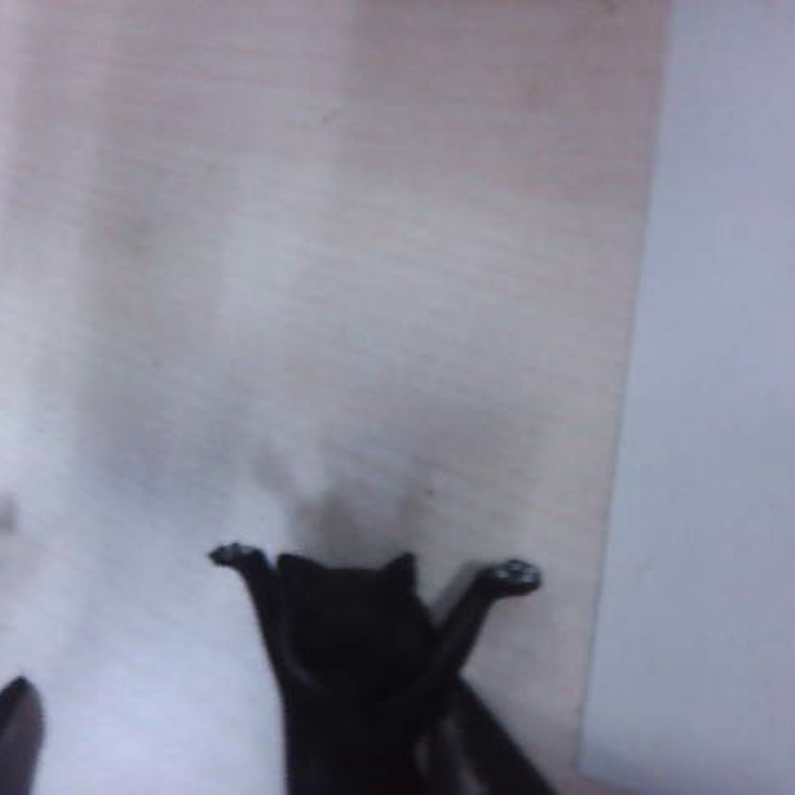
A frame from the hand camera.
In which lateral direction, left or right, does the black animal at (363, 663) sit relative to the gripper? Right.
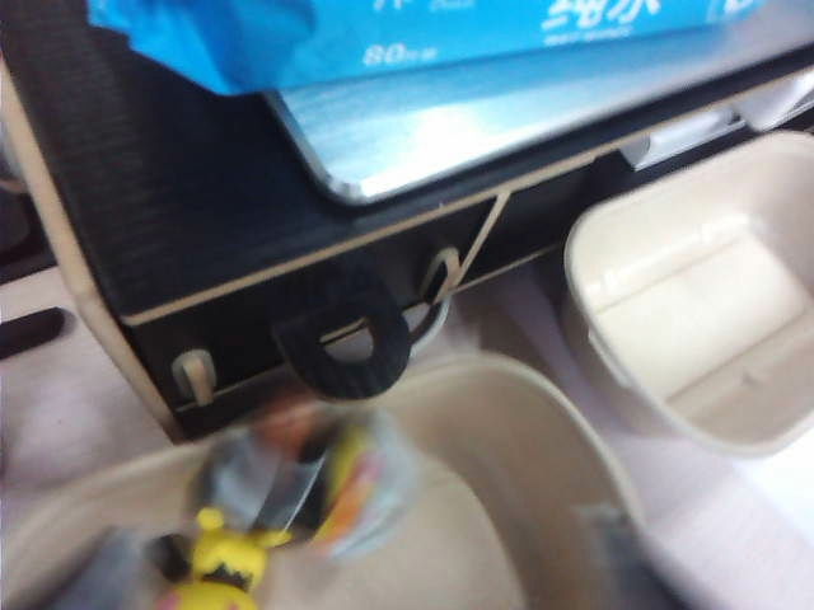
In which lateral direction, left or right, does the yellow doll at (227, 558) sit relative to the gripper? Left.
